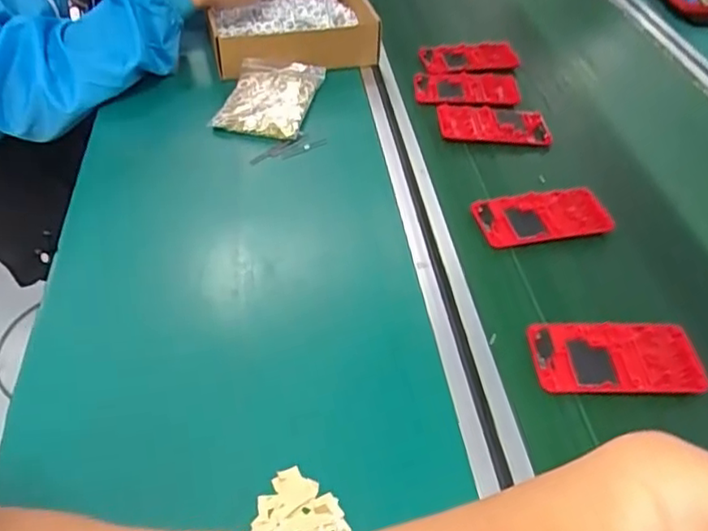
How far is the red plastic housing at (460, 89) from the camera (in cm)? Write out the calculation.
Endpoints: (413, 88), (520, 91)
Real size ~ 12.8 cm
Size in pixels = sqrt((520 - 413)**2 + (91 - 88)**2) = 107 px
Focal length ~ 630 px
Distance from the camera = focal length * real size / size in pixels = 630 * 12.8 / 107 = 75.4 cm
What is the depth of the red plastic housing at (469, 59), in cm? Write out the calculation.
Endpoints: (419, 59), (518, 55)
Real size ~ 12.6 cm
Size in pixels = sqrt((518 - 419)**2 + (59 - 55)**2) = 99 px
Distance from the camera = focal length * real size / size in pixels = 630 * 12.6 / 99 = 80.2 cm
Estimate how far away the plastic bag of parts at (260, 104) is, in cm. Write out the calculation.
Endpoints: (210, 125), (325, 69)
Real size ~ 14.5 cm
Size in pixels = sqrt((325 - 210)**2 + (125 - 69)**2) = 128 px
Distance from the camera = focal length * real size / size in pixels = 630 * 14.5 / 128 = 71.4 cm
